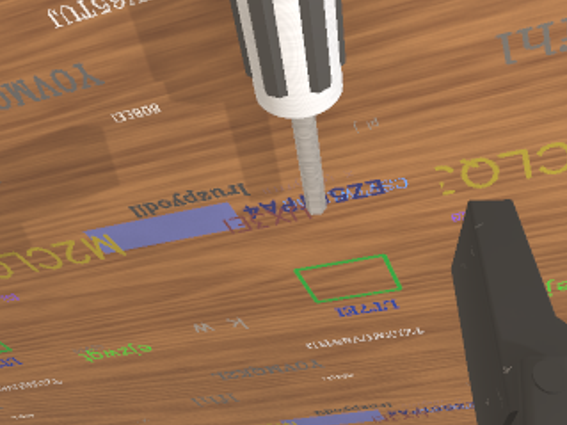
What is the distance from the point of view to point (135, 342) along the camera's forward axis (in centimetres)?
29.2

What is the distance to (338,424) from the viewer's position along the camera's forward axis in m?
0.355

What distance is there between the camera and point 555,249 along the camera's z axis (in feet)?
0.724

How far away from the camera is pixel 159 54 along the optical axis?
0.167 m

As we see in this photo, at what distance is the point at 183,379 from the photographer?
0.320 meters

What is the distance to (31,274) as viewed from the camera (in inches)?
9.97

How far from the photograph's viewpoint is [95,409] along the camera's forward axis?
355 millimetres
